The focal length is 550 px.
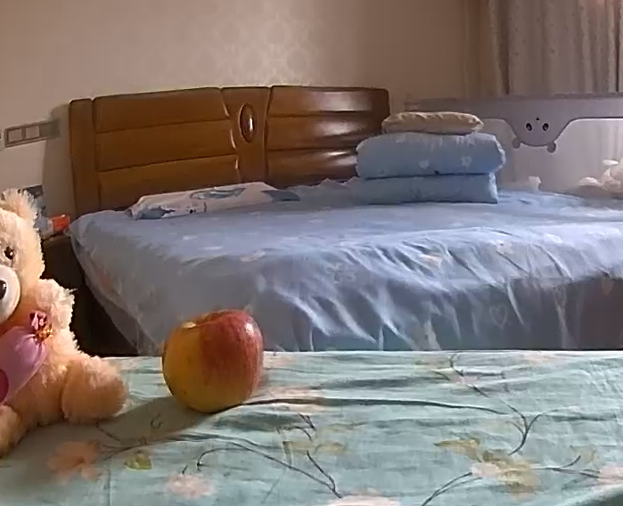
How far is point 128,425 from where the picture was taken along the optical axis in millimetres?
452

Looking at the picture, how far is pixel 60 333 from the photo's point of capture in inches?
18.65

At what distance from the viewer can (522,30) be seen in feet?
10.168

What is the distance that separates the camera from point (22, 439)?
0.442 m

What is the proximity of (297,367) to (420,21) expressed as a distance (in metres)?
3.256

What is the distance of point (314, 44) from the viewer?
2.972 metres

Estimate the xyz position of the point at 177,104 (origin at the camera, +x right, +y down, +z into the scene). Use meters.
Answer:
(-0.670, -0.734, 2.584)

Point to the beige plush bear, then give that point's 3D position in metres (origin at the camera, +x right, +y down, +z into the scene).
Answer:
(3,322), at (-0.266, 0.042, 0.416)

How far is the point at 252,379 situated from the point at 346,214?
1.243m

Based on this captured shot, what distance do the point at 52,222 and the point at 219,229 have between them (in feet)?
3.848

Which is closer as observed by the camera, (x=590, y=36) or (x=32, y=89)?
(x=32, y=89)

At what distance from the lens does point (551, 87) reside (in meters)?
2.974

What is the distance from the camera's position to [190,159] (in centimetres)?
261.4

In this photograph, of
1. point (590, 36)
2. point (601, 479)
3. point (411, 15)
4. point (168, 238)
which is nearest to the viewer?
point (601, 479)

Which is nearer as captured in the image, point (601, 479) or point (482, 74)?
point (601, 479)

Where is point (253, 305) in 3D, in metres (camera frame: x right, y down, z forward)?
(-0.071, 0.062, 0.675)

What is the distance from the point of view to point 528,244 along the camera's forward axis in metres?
0.889

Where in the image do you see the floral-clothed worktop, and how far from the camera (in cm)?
(471,500), 29.9 cm

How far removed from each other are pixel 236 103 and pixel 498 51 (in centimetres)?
172.2
